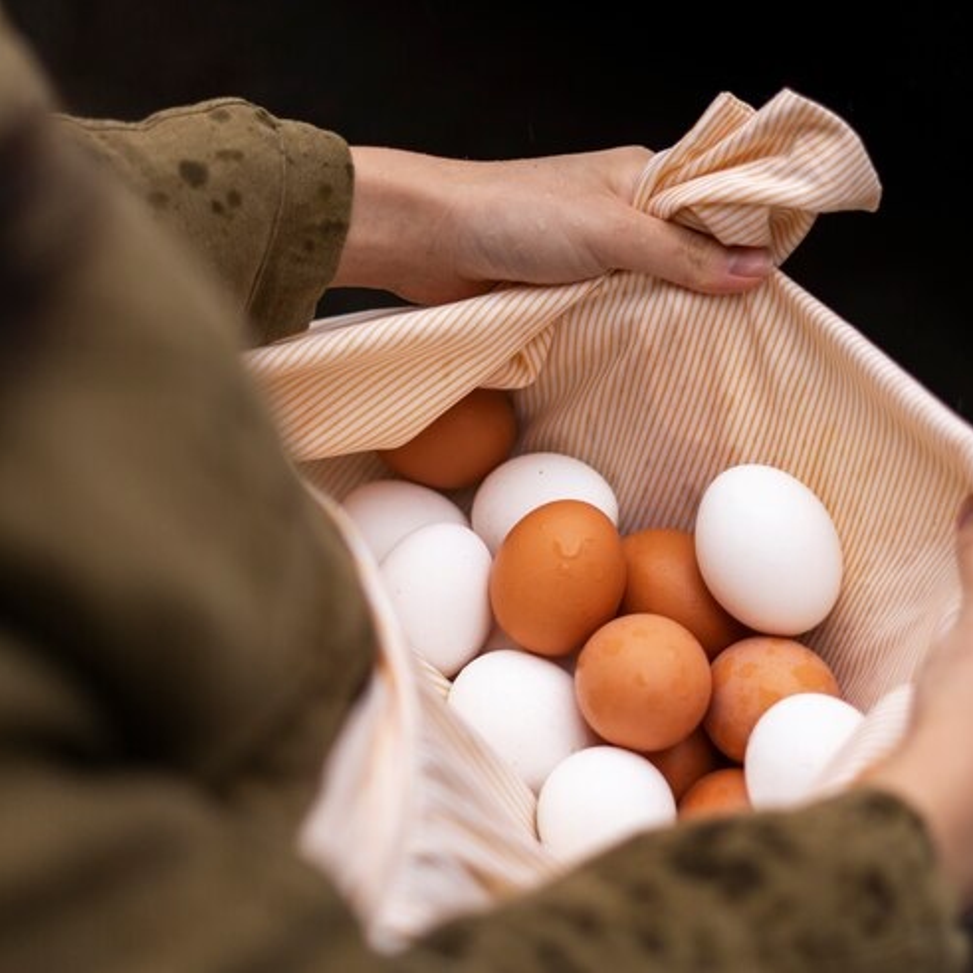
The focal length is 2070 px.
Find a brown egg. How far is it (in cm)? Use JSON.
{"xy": [557, 577], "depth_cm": 63.6}
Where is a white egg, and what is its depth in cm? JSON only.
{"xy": [767, 549], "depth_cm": 63.1}
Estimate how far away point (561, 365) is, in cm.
67.8
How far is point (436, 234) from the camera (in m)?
0.678
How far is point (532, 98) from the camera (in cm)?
85.6
